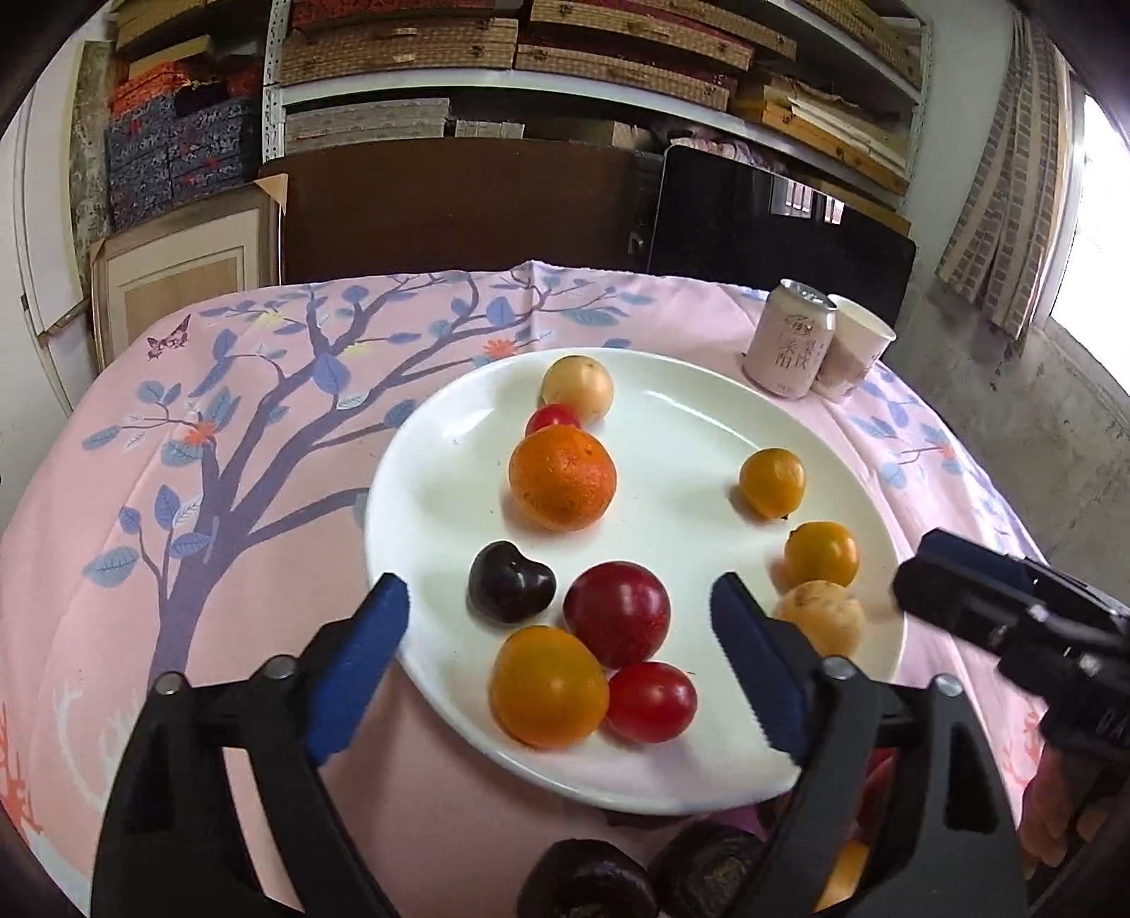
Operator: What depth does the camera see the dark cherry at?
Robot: 14.9 centimeters from the camera.
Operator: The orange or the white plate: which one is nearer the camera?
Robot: Pretty sure it's the orange.
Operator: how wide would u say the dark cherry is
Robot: Probably around 3.0 centimeters.
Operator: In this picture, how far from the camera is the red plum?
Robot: Roughly 13.6 centimeters.
